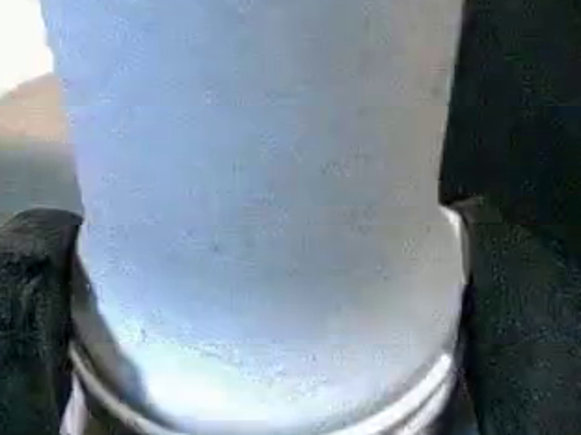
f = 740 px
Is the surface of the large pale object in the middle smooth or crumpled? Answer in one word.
Smooth

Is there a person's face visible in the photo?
No, there is no face in view.

The spot at (365, 419) or the spot at (231, 36), farther from camera? Tell me briefly.
the spot at (365, 419)

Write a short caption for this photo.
A close-up of a smooth, pale object with a rounded rim at the bottom and dark shapes on both sides.

Quick one: depth of the point near (246, 54)? Tell me briefly.
It's 6.1 centimeters away.

The spot at (138, 383) — depth? Tell me briefly.
Around 8.3 centimeters.

Give me the direct distance from the spot at (263, 434) to the point near (246, 54). Tell me briefly.
I get 4.2 centimeters.

